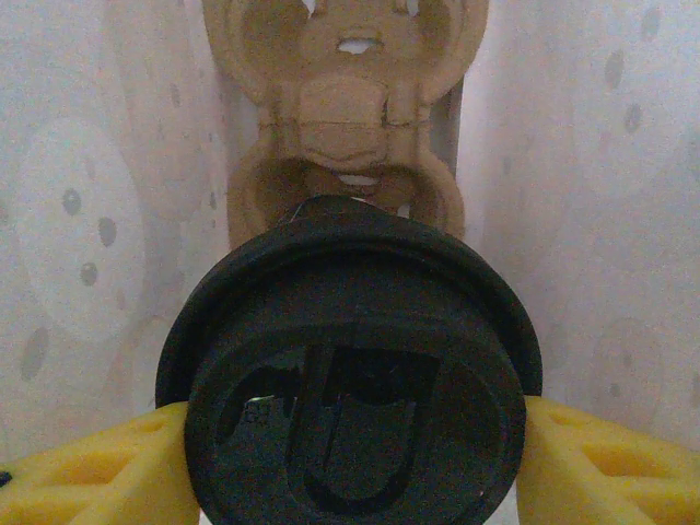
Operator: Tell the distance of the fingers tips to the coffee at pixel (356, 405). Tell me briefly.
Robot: Measured at the fingertips, my distance to the coffee at pixel (356, 405) is 19 millimeters.
